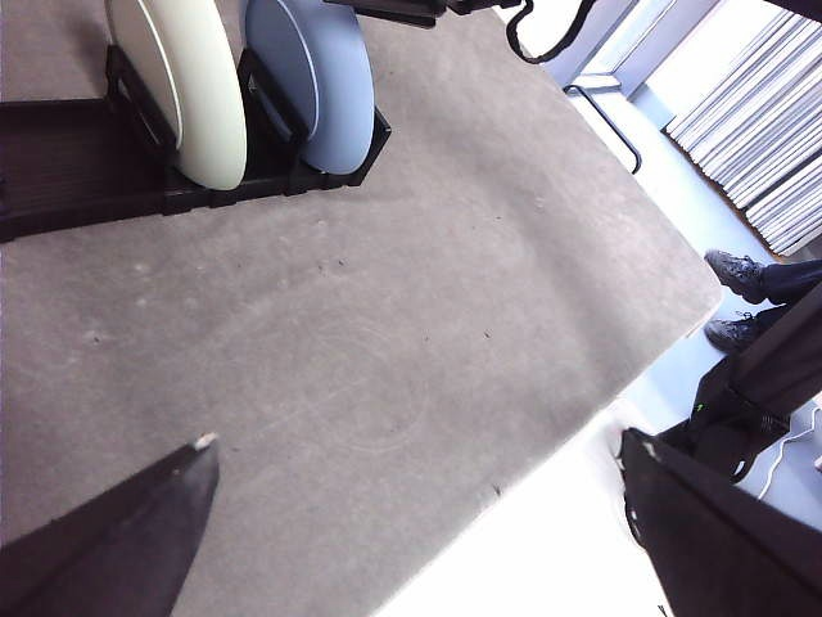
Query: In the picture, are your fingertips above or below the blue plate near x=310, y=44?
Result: below
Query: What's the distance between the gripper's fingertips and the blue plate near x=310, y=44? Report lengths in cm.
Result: 38.8 cm
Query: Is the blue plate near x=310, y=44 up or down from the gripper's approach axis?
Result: up
